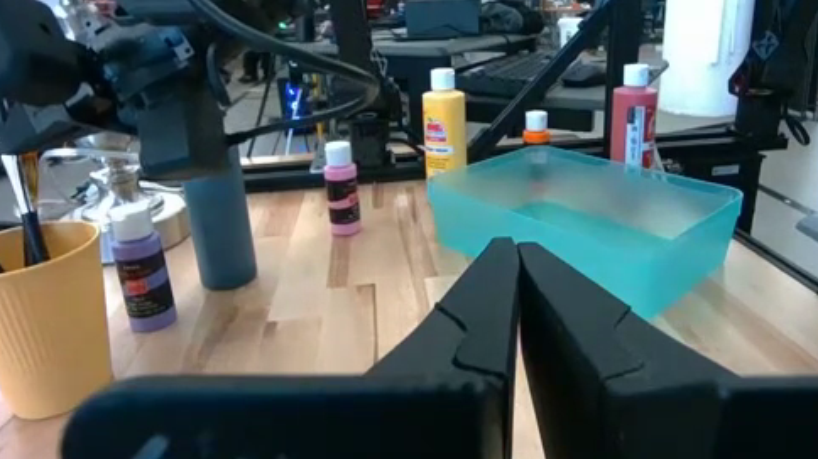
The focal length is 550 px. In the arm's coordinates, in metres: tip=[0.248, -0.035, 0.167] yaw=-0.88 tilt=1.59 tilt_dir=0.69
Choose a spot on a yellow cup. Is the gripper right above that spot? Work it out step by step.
Yellow cup: pixel (19, 314)
Where the gripper would land: below the image
Error right in the image ≈ -0.278 m
Error up in the image ≈ 0.178 m
Image right, in the arm's axes = (cos(yaw), sin(yaw)) = (cos(-0.88), sin(-0.88)) = (0.637, -0.771)
Image up, in the arm's axes = (-sin(yaw), cos(yaw)) = (0.771, 0.637)
Move = error right · image right + error up · image up = -0.278 · (0.637, -0.771) + 0.178 · (0.771, 0.637) = (-0.040, 0.328) m
Target = tip + move = (0.248, -0.035) + (-0.040, 0.328) = (0.208, 0.293) m
Distance to move = √((-0.040)² + 0.328²) = 0.330 m
Lined up (within 0.02 m)? 0.330 ≥ 0.02, so no
